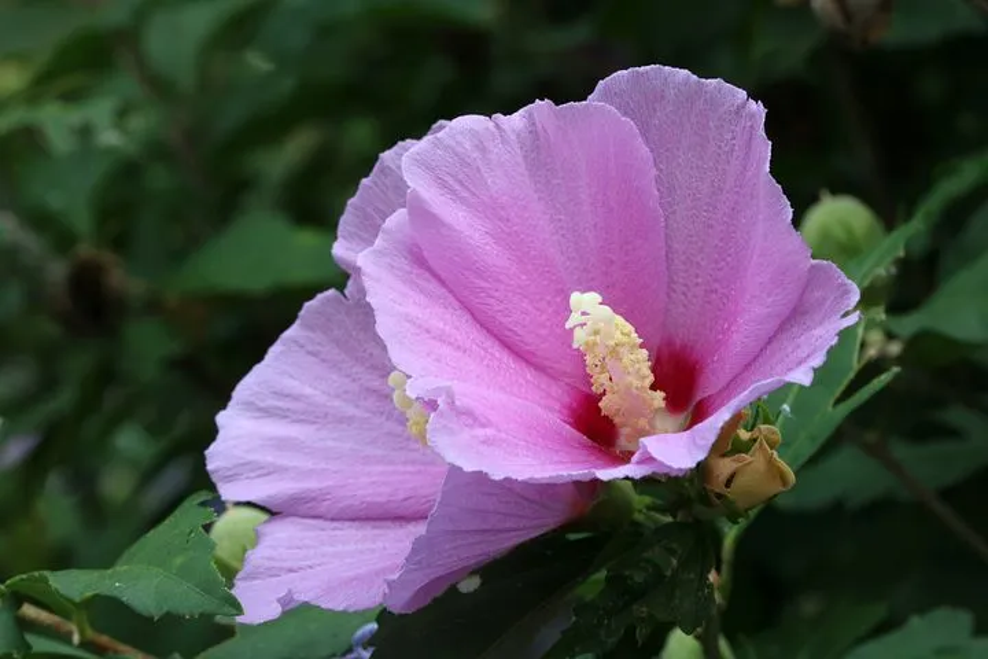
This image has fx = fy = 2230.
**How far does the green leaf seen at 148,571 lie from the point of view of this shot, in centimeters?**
37.4 cm

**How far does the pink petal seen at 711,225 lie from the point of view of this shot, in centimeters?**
36.0 cm

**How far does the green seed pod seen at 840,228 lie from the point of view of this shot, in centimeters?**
48.3 cm

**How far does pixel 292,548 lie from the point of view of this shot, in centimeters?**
36.9 cm

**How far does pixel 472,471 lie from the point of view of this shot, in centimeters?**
32.8 cm

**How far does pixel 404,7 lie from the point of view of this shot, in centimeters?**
66.0 cm

